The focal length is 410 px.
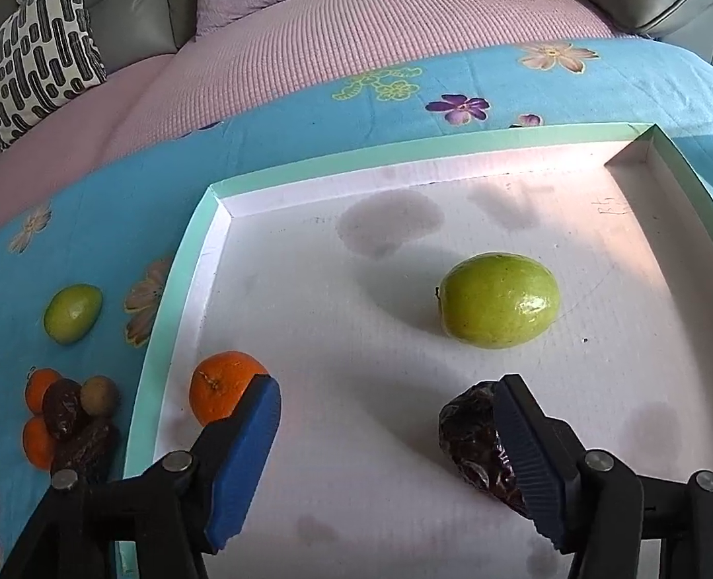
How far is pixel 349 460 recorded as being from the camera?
0.160 metres

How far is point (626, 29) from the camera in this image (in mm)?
339

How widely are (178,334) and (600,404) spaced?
0.209 meters

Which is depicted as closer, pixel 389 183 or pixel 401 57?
pixel 389 183

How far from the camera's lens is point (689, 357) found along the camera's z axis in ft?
0.448

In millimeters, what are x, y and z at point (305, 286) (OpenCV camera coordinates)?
(-27, -2, 216)

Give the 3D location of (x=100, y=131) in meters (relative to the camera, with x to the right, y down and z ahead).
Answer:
(-0.444, -0.264, 0.553)

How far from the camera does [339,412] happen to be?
0.172 meters

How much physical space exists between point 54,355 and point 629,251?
1.280 ft

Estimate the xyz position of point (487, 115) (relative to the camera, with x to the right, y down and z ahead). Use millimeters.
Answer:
(95, -128, 266)

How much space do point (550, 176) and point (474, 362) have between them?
0.421 ft

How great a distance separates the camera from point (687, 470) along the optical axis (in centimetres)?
11.3

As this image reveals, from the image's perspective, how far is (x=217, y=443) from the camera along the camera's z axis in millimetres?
83

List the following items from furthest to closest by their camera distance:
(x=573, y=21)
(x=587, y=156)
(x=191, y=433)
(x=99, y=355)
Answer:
(x=573, y=21) > (x=99, y=355) > (x=587, y=156) > (x=191, y=433)

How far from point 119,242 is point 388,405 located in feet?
0.866

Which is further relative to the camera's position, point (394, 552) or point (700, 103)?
point (700, 103)

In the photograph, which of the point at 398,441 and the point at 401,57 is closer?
the point at 398,441

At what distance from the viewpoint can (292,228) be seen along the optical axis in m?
0.245

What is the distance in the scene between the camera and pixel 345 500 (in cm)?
15.1

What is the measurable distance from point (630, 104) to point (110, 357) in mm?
423

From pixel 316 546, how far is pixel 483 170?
21.7 cm

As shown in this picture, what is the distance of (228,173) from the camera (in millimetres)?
302

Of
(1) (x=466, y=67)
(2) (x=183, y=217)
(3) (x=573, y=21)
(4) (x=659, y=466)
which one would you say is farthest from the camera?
(3) (x=573, y=21)
